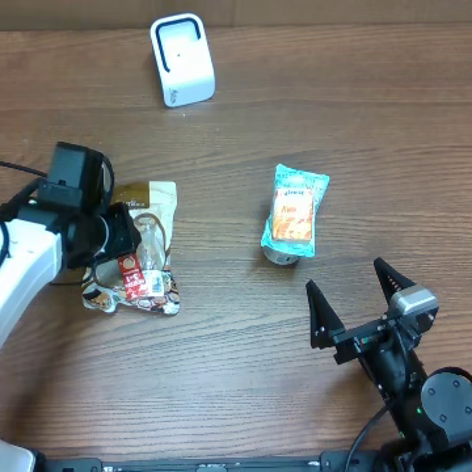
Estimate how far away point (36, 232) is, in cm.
57.5
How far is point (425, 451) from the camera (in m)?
0.625
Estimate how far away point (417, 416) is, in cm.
61.2
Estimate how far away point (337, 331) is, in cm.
67.8
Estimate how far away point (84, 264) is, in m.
0.787
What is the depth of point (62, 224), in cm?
59.1
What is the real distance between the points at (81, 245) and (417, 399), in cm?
38.2
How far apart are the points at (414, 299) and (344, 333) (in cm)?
10.4
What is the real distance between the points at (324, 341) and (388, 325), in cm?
10.1
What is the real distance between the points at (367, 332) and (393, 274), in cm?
9.4
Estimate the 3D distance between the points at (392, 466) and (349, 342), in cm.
16.0
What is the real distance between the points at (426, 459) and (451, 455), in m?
0.026
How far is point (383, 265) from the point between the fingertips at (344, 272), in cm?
4.9
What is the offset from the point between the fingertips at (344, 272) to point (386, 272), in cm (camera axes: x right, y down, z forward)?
5.2, 0.0, -0.2
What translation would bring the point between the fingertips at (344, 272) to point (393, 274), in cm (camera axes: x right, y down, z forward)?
5.7, 0.2, -1.6
